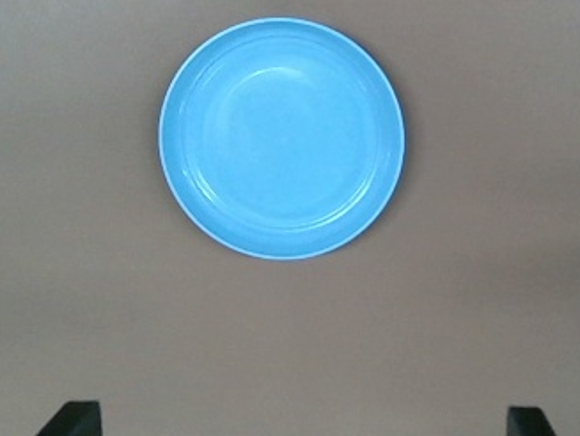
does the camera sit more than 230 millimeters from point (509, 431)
no

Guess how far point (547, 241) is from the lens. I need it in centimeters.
around 57.9 centimeters

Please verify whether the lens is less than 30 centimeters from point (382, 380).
no

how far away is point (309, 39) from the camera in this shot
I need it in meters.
around 0.551 meters

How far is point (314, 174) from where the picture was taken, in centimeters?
around 58.1 centimeters

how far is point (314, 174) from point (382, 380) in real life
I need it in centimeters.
around 20.0 centimeters

